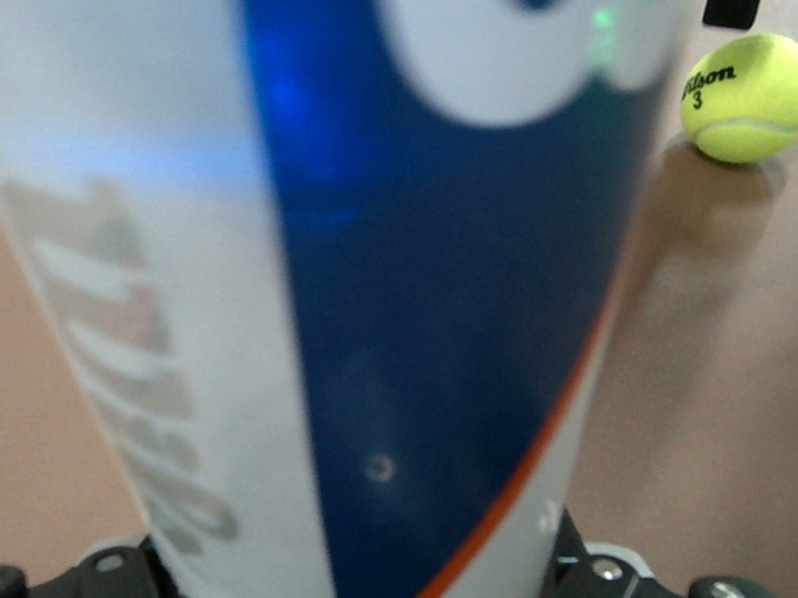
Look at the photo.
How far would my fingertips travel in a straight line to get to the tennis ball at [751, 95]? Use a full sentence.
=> The distance separating the tennis ball at [751, 95] from the fingertips is 28.0 centimeters.
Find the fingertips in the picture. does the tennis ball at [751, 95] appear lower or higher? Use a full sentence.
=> The tennis ball at [751, 95] is higher in the picture.
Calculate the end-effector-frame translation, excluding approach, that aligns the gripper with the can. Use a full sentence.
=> The gripper is lined up with the can once it moves 0.9 centimeters left and 9.0 centimeters up.
